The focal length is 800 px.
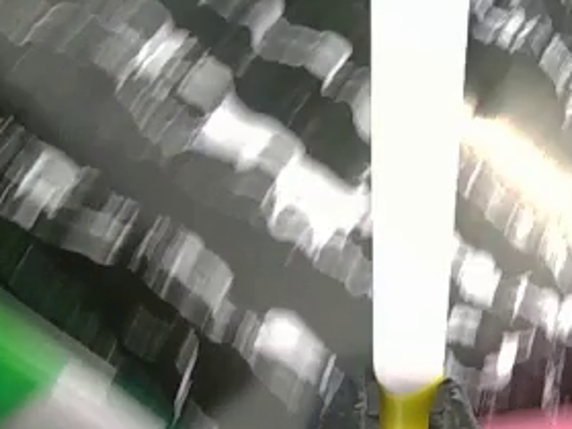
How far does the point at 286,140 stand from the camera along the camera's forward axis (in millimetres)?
257

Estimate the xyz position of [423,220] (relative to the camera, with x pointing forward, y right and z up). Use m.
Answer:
(0.117, 0.020, -0.001)

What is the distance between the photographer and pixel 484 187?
24.4cm

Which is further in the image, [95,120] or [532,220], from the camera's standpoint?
[95,120]

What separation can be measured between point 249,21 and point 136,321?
121 millimetres

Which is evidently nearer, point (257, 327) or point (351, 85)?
point (351, 85)

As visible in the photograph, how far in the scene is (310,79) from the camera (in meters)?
0.25

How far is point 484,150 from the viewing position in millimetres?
239

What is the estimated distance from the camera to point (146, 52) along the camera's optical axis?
0.846 ft

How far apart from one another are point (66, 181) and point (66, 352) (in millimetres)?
73

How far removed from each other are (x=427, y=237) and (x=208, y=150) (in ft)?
0.51

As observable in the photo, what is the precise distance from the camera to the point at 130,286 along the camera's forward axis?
0.979 ft

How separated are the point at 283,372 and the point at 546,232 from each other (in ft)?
0.36

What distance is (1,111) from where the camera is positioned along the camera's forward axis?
0.28 meters

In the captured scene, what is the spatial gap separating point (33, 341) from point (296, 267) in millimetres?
112

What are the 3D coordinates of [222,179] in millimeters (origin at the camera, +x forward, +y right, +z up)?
(269, -20, 11)

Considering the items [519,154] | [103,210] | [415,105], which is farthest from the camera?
[103,210]

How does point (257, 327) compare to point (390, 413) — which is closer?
point (390, 413)

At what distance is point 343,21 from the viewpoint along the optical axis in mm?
236

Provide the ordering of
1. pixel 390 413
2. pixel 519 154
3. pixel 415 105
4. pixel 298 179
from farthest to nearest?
pixel 298 179, pixel 519 154, pixel 390 413, pixel 415 105

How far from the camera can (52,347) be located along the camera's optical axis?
0.32 meters

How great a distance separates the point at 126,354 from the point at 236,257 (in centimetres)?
6.6

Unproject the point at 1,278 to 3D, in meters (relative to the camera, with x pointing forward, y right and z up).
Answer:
(0.313, -0.103, -0.024)
